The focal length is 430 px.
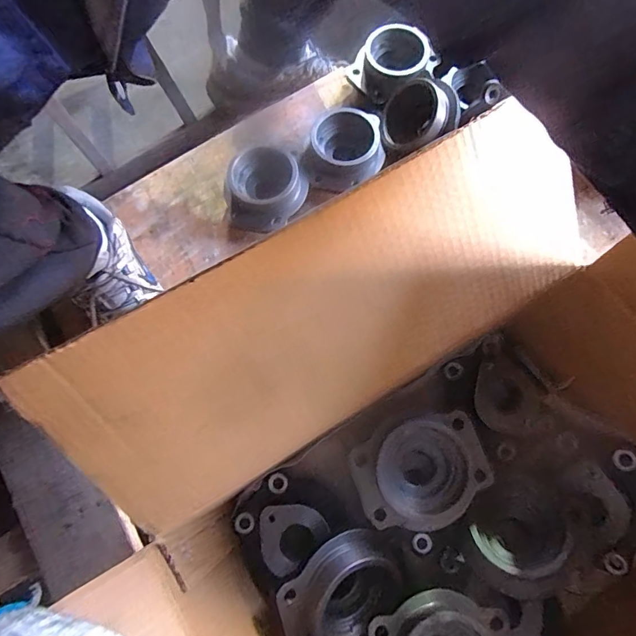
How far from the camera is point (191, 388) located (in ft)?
0.807

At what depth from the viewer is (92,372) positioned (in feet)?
0.744

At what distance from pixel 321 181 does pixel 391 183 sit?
33.9 centimetres

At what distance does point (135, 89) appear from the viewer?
2.550 feet

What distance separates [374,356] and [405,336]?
0.024 m

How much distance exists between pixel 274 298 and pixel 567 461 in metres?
0.348

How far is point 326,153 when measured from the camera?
1.818 ft

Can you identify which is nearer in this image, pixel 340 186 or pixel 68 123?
pixel 340 186

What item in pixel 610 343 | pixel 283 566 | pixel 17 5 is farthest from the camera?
pixel 283 566

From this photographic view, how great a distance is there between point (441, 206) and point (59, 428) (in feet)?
0.815

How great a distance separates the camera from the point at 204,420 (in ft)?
0.844

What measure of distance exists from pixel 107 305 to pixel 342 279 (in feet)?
1.077

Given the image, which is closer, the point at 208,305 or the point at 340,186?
the point at 208,305

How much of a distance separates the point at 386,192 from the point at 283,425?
0.154 m

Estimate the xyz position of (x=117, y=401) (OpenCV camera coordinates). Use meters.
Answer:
(-0.109, 0.045, 0.236)

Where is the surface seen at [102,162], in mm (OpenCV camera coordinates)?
(-342, -246, 700)

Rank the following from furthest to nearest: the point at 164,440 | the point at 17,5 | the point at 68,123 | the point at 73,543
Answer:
1. the point at 68,123
2. the point at 73,543
3. the point at 164,440
4. the point at 17,5

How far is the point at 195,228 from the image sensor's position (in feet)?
1.881

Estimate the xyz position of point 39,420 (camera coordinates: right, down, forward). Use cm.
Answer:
(-14.9, 5.5, 23.4)

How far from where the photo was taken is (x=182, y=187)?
23.34 inches

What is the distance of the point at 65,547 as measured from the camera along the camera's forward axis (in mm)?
440

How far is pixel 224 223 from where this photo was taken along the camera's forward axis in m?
0.573

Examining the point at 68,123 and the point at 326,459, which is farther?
the point at 68,123
